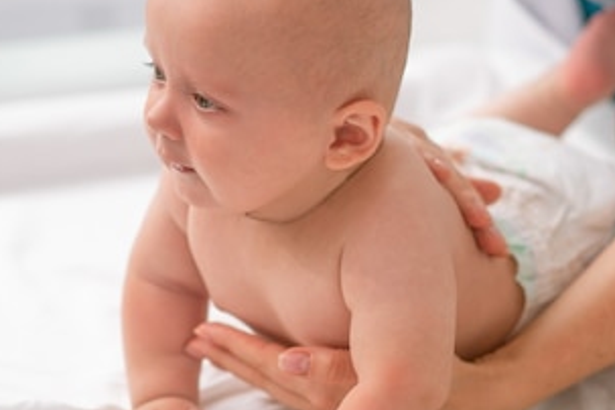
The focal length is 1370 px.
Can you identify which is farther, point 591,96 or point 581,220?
point 591,96

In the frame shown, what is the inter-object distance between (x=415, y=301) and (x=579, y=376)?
10.3 inches

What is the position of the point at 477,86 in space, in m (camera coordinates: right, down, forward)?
(0.24, -0.16, 1.88)

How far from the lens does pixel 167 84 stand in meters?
1.05

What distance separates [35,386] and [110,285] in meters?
0.24

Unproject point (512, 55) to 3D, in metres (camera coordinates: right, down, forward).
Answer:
(0.30, -0.21, 1.95)

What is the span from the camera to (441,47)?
203 cm

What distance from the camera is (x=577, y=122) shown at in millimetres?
1786

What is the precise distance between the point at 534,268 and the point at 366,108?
0.32 m

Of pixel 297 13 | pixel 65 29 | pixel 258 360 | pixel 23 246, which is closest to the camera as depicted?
pixel 297 13

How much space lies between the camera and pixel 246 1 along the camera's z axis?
992 mm

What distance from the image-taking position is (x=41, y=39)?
2165mm

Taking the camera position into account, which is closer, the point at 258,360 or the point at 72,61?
the point at 258,360

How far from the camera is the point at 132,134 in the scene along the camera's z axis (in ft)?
5.95

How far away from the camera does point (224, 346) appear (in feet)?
3.97

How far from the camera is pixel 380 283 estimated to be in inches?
43.2

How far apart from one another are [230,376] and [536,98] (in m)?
0.59

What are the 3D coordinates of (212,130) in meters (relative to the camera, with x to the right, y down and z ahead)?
(-0.07, -0.06, 1.04)

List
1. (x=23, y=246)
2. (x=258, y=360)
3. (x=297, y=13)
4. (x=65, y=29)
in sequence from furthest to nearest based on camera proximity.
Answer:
(x=65, y=29) → (x=23, y=246) → (x=258, y=360) → (x=297, y=13)

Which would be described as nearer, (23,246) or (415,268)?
(415,268)

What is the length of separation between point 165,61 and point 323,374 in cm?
29

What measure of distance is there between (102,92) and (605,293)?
1.02 meters

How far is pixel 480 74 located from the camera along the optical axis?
74.9 inches
